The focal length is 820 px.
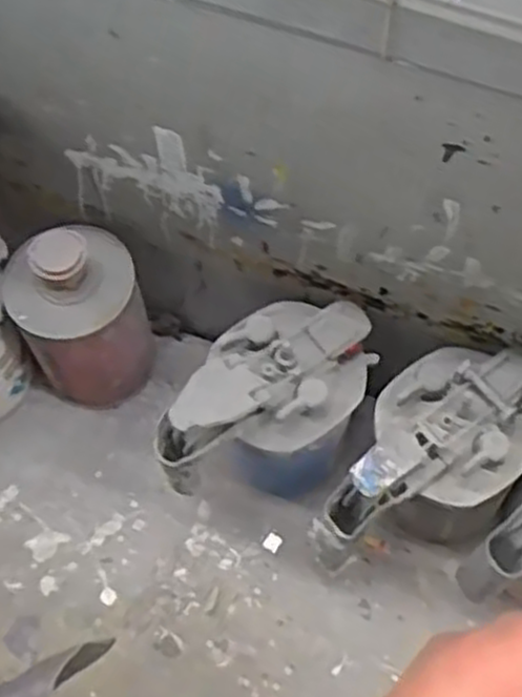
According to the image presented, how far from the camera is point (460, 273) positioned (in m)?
0.552

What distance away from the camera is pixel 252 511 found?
28.20 inches

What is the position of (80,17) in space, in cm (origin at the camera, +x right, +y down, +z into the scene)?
(-10.3, -18.8, 45.8)

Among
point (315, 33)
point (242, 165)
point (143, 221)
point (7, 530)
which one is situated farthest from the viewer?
point (7, 530)

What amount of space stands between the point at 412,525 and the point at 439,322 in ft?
0.548

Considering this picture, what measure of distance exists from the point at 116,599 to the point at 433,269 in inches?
14.46

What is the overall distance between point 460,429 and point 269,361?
0.144 metres

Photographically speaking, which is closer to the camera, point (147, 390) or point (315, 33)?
point (315, 33)

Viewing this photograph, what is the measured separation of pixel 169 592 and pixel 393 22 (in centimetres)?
49.3

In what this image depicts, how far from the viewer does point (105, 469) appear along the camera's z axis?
73.1cm

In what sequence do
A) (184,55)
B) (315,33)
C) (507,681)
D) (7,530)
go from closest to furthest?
(507,681)
(315,33)
(184,55)
(7,530)

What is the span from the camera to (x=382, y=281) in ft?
1.957

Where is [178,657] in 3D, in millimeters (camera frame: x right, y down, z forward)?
(-64, 239, 664)

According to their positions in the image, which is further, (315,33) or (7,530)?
(7,530)

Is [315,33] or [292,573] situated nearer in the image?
[315,33]

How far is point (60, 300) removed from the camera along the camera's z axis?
62.8cm

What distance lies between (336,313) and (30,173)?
0.266 m

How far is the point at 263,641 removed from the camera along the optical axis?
67.0cm

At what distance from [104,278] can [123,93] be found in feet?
0.502

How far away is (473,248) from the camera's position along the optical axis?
1.728 ft

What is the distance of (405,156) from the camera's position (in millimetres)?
475

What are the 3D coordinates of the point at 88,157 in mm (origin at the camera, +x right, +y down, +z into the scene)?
(-126, -140, 598)

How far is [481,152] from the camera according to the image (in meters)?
0.444
